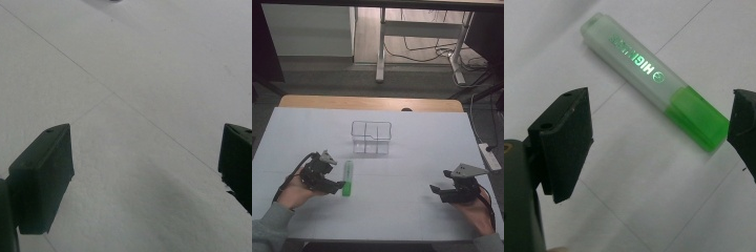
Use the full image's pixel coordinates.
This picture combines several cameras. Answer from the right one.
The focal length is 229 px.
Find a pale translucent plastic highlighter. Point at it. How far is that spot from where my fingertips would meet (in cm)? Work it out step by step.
Where the fingertips would meet: pixel (655, 116), depth: about 10.8 cm
Pale translucent plastic highlighter: pixel (654, 83), depth: about 14.7 cm
Forward = object depth - fingertip depth = 14.7 - 10.8 = 3.9 cm
Right of the fingertips: about 0.1 cm
Down from the fingertips: about -2.3 cm
Straight-line distance = sqrt(forward^2 + right^2 + down^2) = sqrt(3.9^2 + 0.1^2 + (-2.3)^2) = 4.5 cm
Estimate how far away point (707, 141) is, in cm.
14.3
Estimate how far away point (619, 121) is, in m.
0.154
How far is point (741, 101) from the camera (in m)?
0.103
